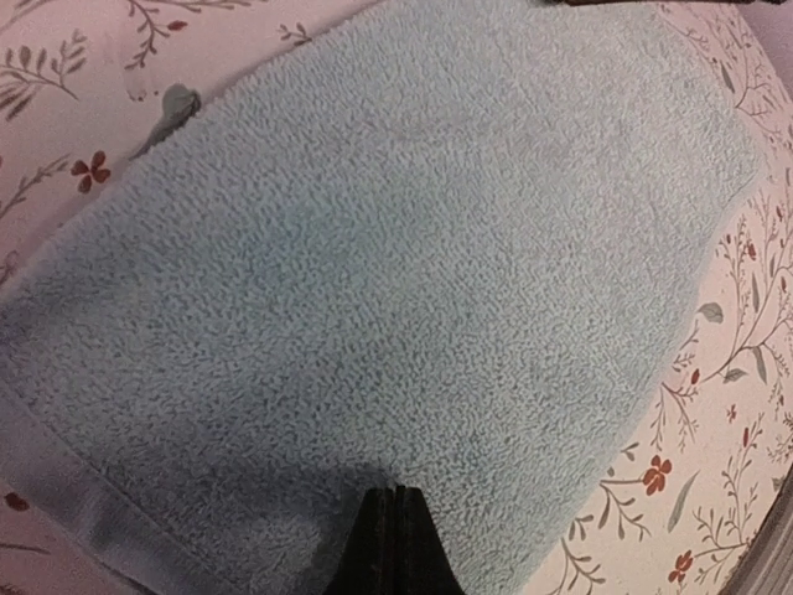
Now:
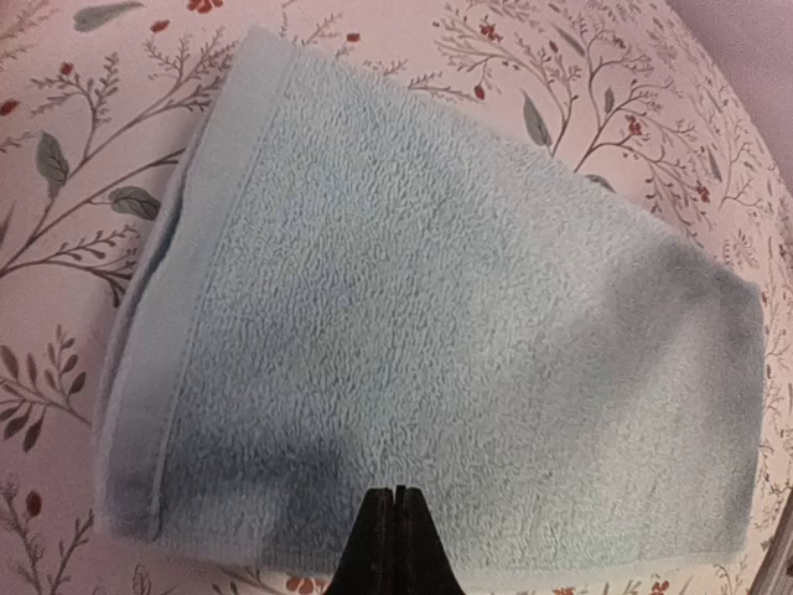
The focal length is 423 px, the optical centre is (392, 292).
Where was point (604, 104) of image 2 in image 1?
out of view
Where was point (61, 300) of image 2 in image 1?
[86, 14]
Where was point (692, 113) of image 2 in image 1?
[706, 32]
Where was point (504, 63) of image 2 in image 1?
out of view
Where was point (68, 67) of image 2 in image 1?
out of view
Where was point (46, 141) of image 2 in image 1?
out of view
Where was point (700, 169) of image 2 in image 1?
[711, 72]
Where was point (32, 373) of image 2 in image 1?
[40, 62]
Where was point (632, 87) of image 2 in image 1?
out of view
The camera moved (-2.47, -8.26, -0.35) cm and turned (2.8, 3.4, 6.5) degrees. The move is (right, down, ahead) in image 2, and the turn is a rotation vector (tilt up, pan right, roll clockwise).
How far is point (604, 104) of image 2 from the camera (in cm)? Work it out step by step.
Same point in image 1: out of view, so can't triangulate
Estimated depth: about 20.9 cm
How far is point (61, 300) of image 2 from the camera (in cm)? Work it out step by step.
Same point in image 1: (86, 14)
Lens distortion: too large to triangulate
Estimated depth: about 10.0 cm
